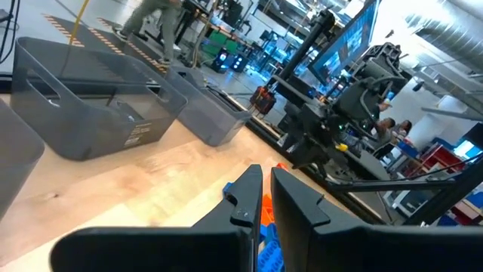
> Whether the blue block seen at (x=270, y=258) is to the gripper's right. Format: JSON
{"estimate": true}
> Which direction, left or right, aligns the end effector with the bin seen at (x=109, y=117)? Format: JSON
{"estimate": "left"}
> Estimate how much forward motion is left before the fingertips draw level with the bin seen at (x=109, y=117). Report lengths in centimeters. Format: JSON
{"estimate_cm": 16.6}
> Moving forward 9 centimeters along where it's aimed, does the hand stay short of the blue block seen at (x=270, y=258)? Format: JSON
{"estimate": true}
